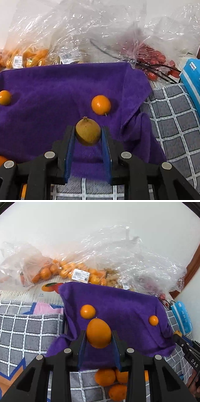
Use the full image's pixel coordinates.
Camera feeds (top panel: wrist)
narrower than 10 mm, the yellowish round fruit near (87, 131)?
No
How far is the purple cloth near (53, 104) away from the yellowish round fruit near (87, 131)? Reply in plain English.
About 160 mm apart.
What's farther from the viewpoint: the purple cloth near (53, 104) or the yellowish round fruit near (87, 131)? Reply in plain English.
My answer is the purple cloth.
